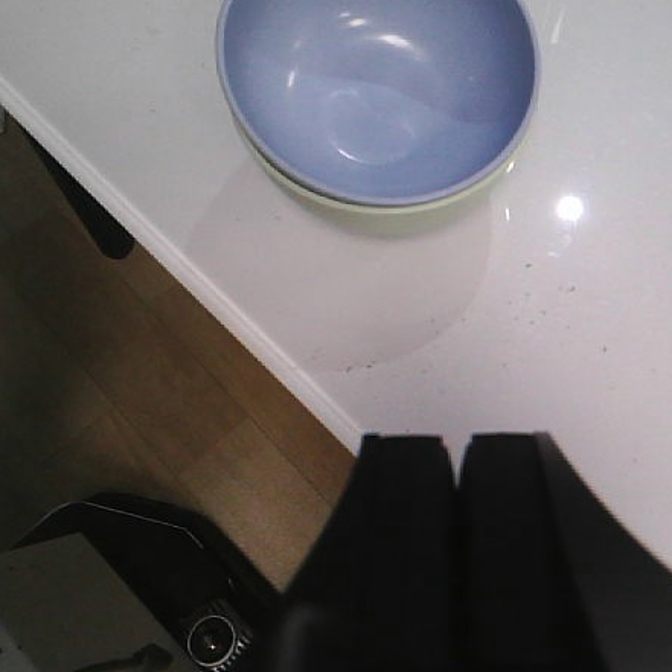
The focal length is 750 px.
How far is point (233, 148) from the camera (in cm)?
37.9
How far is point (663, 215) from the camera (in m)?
0.376
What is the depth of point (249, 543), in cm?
106.7
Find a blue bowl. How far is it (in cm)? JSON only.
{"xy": [378, 69], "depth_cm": 37.2}
